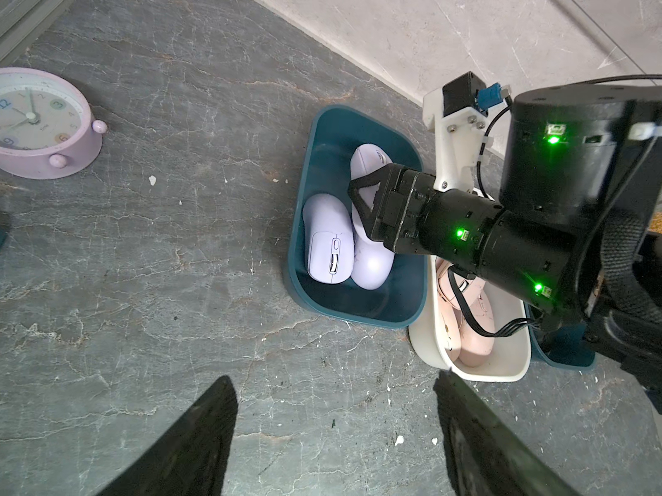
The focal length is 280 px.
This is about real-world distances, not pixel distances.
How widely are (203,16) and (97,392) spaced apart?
17.23 inches

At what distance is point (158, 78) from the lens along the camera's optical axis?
32.9 centimetres

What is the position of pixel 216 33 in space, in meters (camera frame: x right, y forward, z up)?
(-0.159, 0.381, 0.280)

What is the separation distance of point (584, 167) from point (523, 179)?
1.03 inches

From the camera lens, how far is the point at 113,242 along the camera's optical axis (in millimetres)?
266

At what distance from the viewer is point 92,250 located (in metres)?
0.26

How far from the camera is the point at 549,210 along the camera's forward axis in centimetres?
15.2

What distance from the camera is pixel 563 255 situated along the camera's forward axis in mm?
160

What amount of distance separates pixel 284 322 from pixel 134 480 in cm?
24.8

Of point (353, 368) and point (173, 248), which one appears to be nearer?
point (173, 248)

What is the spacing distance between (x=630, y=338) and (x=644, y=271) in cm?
3.3

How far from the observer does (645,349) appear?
13.5 centimetres

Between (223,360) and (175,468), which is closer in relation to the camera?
(175,468)

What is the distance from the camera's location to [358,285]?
34.9cm

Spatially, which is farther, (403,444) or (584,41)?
(584,41)

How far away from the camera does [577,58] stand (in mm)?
440

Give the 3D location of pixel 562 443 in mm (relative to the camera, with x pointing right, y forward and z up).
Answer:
(350, 422, -277)

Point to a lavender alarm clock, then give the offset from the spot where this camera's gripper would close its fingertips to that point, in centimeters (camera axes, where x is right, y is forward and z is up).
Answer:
[27,120], offset (-26.9, 15.0, 15.1)
